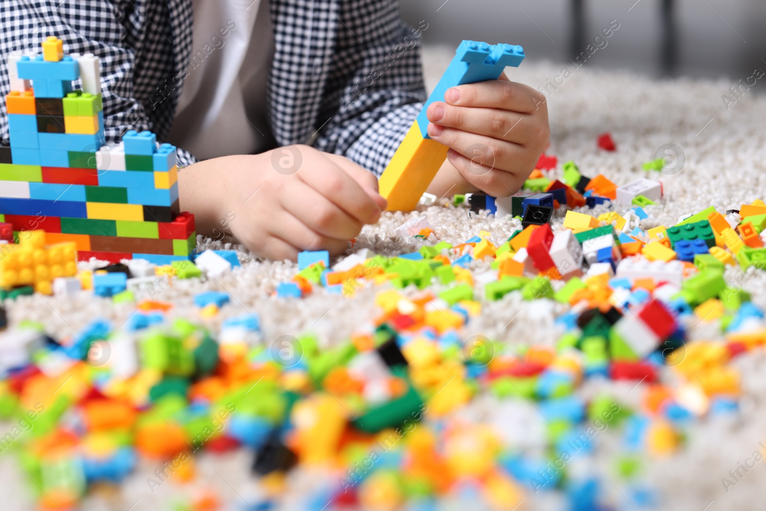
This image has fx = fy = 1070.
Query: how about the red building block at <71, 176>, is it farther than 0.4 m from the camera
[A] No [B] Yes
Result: B
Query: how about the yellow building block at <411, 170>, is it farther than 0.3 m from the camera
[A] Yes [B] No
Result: A
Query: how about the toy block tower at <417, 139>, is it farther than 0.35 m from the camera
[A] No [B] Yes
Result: B
